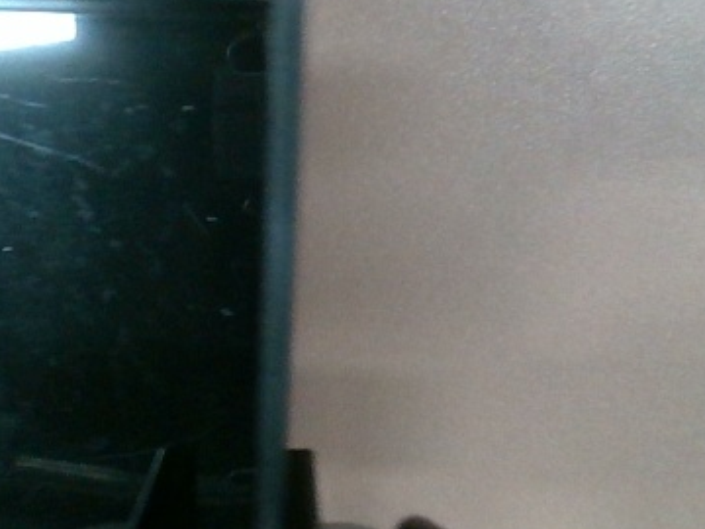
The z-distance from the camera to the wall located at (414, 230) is 20.8 cm.
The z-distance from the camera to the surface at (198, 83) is 19.1 cm.
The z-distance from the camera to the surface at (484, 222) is 20.7 cm.
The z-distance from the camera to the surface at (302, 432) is 22.1 cm.
